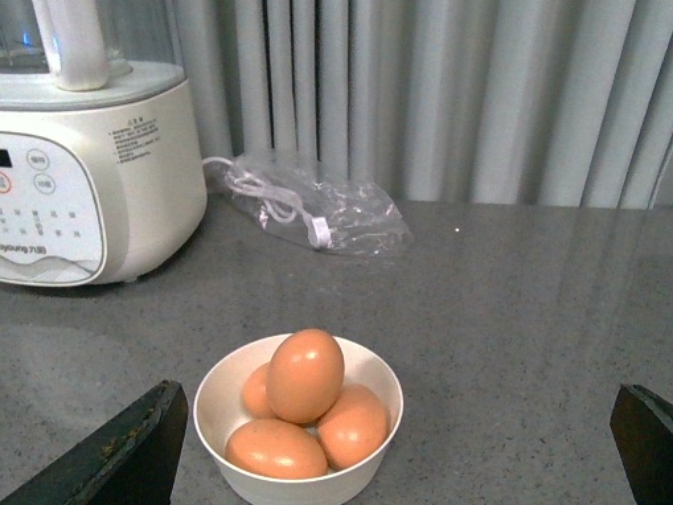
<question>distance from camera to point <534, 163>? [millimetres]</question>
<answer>about 688 millimetres</answer>
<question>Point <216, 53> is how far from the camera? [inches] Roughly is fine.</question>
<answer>about 25 inches</answer>
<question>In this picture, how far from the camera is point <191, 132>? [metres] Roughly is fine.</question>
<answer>about 0.53 metres</answer>
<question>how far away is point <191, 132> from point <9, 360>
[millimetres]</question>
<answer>about 264 millimetres</answer>
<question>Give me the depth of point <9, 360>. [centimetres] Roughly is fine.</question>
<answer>about 40 centimetres</answer>
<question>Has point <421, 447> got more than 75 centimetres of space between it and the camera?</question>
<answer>no</answer>
